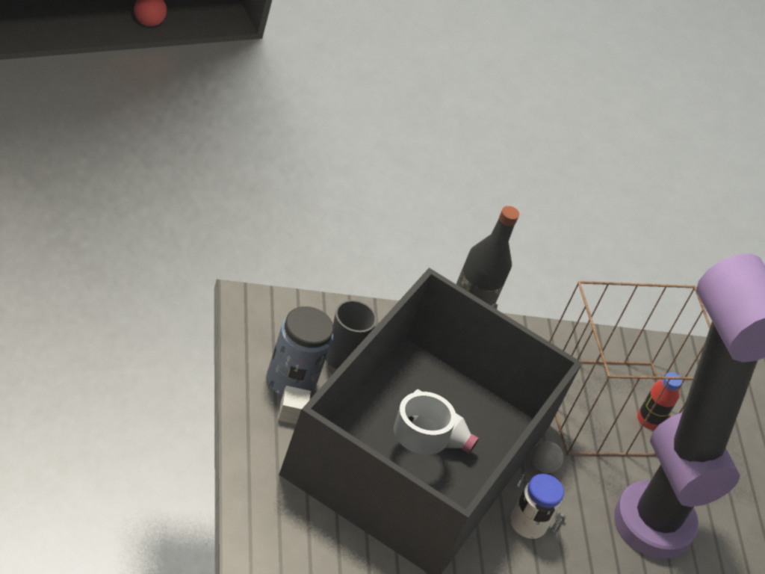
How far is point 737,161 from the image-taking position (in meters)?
4.662

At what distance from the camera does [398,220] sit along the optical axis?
4186mm

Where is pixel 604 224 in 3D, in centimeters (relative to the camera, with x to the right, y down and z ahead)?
(55.3, -15.5, 436.0)

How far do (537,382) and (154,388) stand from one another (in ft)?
3.434

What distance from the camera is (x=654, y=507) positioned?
2.811 m

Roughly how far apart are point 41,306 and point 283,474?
3.801 ft

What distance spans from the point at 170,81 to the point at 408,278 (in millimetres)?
797

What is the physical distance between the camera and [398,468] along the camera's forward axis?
8.588ft

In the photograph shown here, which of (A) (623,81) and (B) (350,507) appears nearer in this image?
(B) (350,507)

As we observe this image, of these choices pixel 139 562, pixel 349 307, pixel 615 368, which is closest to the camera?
pixel 349 307

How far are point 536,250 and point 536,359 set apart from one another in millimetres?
1362

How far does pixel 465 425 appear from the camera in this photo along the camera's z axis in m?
2.863

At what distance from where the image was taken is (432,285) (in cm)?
292.3

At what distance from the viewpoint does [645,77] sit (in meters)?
4.807

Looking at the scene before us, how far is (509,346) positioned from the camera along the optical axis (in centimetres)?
291.0

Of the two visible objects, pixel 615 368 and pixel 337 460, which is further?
pixel 615 368

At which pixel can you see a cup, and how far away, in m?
[350, 329], 2.859 m

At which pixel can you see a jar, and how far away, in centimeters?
(537,506), 274.6 centimeters

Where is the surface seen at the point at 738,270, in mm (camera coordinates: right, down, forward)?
(496, -22, 2441)
